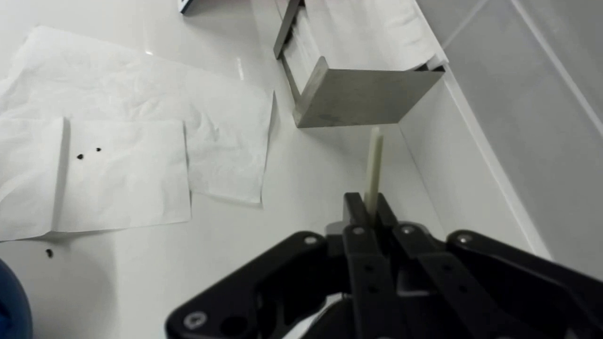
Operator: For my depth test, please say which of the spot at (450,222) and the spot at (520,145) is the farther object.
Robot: the spot at (450,222)
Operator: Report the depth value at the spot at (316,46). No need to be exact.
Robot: 39cm
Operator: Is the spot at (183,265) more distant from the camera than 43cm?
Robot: no
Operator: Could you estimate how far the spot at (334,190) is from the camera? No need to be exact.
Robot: 43cm
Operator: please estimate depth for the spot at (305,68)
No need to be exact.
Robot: 43cm
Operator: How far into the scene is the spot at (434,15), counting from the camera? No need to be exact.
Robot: 48cm
